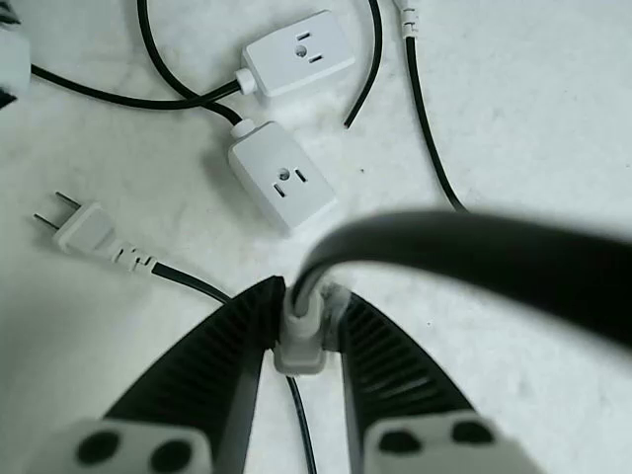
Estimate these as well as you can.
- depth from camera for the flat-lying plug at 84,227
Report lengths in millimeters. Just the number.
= 181
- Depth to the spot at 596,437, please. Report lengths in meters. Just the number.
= 0.239
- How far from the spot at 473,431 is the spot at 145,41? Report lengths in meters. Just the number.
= 0.207
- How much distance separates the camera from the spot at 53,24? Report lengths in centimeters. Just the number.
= 20.0
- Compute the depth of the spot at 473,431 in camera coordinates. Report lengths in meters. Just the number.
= 0.077
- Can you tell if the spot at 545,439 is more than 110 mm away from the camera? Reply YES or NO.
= YES
